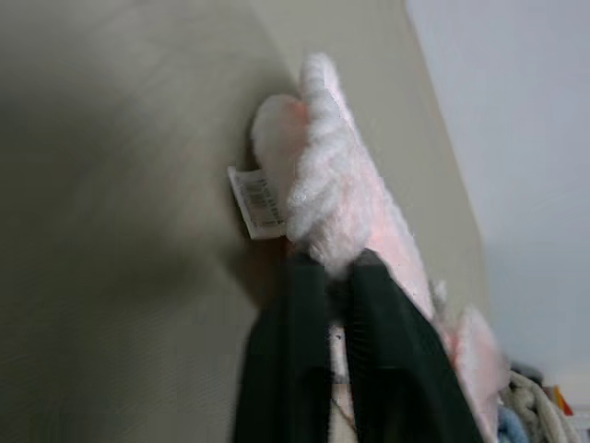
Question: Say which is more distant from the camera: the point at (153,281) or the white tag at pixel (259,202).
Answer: white tag at pixel (259,202)

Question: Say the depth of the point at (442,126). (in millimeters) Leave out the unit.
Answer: 667

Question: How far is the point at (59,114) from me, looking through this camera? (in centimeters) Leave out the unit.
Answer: 7.6

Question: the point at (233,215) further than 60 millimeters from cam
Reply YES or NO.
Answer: YES

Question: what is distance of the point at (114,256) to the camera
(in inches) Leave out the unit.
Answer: 3.2

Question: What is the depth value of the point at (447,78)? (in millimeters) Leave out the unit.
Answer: 648

